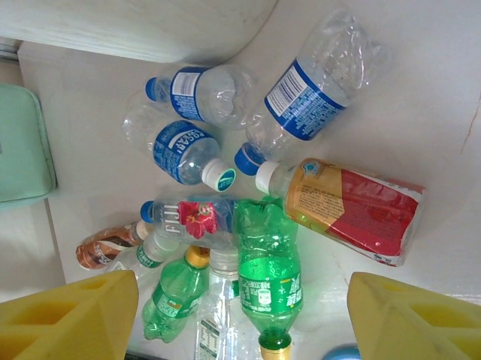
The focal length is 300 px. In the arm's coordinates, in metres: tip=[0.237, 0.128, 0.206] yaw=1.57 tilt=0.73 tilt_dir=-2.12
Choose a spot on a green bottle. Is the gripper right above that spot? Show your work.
Green bottle: at (269, 264)
Spot straight below the gripper: (363, 212)
Error right in the image ≈ -0.078 m
Error up in the image ≈ -0.059 m
Image right, in the arm's axes = (cos(yaw), sin(yaw)) = (cos(1.57), sin(1.57)) = (0.001, 1.000)
Image up, in the arm's axes = (-sin(yaw), cos(yaw)) = (-1.000, 0.001)
Move = error right × image right + error up × image up = -0.078 × (0.001, 1.000) + (-0.059) × (-1.000, 0.001) = (0.059, -0.078) m
Target = tip + move = (0.237, 0.128) + (0.059, -0.078) = (0.296, 0.050) m
Length of the move = √(0.059² + (-0.078)²) = 0.098 m
Lined up (within 0.02 m)? 0.098 ≥ 0.02, so no
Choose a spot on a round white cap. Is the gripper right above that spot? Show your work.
Round white cap: at (267, 168)
Spot straight below the gripper: (363, 212)
Error right in the image ≈ -0.089 m
Error up in the image ≈ 0.025 m
Image right, in the arm's axes = (cos(yaw), sin(yaw)) = (cos(1.57), sin(1.57)) = (0.001, 1.000)
Image up, in the arm's axes = (-sin(yaw), cos(yaw)) = (-1.000, 0.001)
Move = error right × image right + error up × image up = -0.089 × (0.001, 1.000) + 0.025 × (-1.000, 0.001) = (-0.025, -0.089) m
Target = tip + move = (0.237, 0.128) + (-0.025, -0.089) = (0.212, 0.039) m
Length of the move = √((-0.025)² + (-0.089)²) = 0.092 m
Lined up (within 0.02 m)? 0.092 ≥ 0.02, so no
